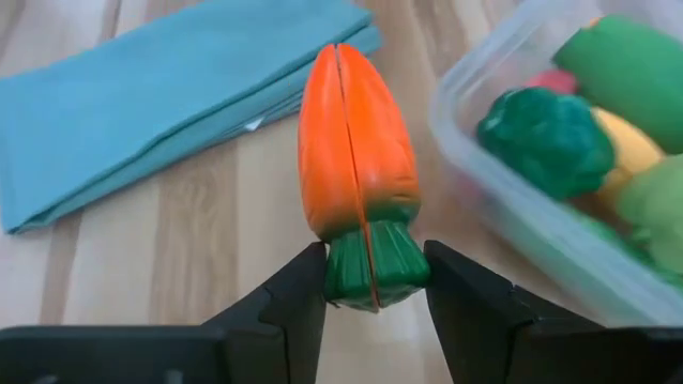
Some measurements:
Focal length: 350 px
How much distance separates the camera from the point at column 438, row 220?

19.1 cm

What's the 3D distance the point at column 438, row 220 to the point at column 591, row 62?

11.8 cm

What's the camera's distance to the point at column 319, row 49?

21.7 cm

The point at column 10, row 242 and the point at column 361, row 185: which is further from the camera?

the point at column 10, row 242

How far off is the point at column 591, row 62 from whoever took this picture?

18.5 cm

So how far is the point at column 361, row 185 from the point at column 443, row 361?

11.5 cm

